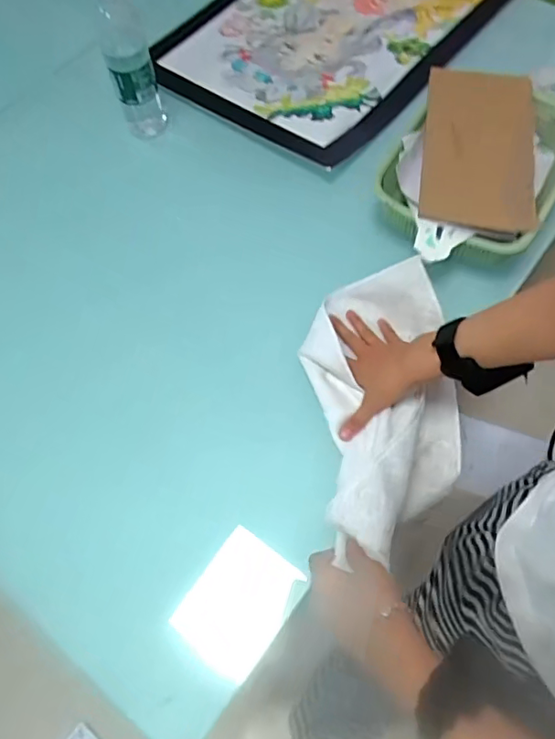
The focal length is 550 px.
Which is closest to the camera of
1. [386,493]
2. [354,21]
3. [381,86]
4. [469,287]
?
[386,493]

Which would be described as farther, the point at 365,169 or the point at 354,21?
the point at 354,21

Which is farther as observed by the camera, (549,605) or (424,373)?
(424,373)

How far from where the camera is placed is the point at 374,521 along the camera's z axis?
0.52m

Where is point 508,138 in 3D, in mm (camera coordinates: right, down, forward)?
(363, -363, 860)

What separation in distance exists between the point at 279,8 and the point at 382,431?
3.102 ft

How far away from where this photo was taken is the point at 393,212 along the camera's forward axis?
0.73 meters

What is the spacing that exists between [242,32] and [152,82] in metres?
0.31

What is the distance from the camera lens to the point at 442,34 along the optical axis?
3.603ft

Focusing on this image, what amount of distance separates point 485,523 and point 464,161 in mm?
595

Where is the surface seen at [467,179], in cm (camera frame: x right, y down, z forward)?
(31.3, -31.3, 90.3)

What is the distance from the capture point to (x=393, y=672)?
0.41m

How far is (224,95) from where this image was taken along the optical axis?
944 millimetres

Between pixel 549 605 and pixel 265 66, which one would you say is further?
pixel 265 66

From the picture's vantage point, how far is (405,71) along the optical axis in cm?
101.3

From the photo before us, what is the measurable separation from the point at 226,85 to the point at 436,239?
52.1 cm

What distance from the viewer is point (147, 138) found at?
93.5 cm

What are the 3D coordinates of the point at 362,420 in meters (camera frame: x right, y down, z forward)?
(0.101, 0.060, 0.654)

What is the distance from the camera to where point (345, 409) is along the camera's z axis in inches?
26.17

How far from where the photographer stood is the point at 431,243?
0.68m

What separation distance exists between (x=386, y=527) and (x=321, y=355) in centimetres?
24.3

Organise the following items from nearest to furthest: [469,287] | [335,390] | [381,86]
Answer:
[335,390] < [469,287] < [381,86]

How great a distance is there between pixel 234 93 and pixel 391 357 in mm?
590
